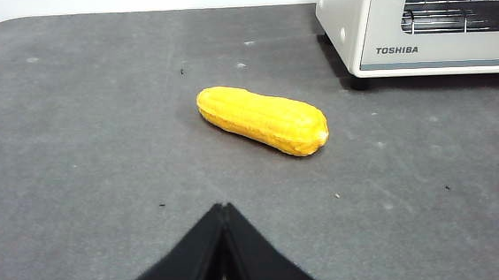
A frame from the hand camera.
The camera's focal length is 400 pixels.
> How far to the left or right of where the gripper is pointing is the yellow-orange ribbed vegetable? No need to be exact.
right 2 inches
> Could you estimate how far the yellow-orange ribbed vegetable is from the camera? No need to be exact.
about 13 inches
